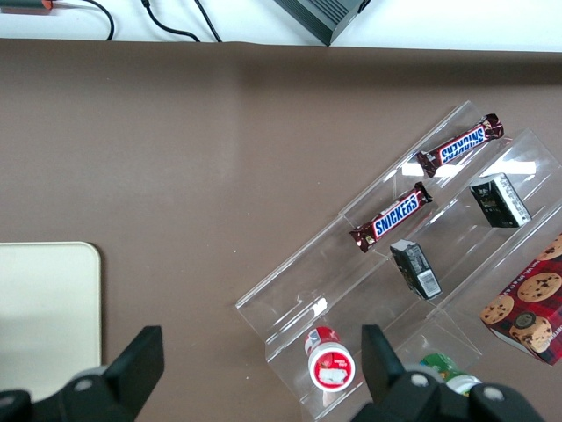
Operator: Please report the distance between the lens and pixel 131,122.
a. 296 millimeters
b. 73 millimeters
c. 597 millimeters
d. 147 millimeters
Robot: c. 597 millimeters
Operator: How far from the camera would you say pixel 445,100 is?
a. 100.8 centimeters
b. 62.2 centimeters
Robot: b. 62.2 centimeters
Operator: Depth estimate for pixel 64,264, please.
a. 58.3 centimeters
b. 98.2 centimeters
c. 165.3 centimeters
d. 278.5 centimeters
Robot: a. 58.3 centimeters
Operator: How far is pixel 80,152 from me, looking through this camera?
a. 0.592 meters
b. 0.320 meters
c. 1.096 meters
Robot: a. 0.592 meters
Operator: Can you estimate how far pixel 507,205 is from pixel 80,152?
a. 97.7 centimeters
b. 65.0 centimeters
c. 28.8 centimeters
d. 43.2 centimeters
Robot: b. 65.0 centimeters
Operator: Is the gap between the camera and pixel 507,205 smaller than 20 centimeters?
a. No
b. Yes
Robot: a. No
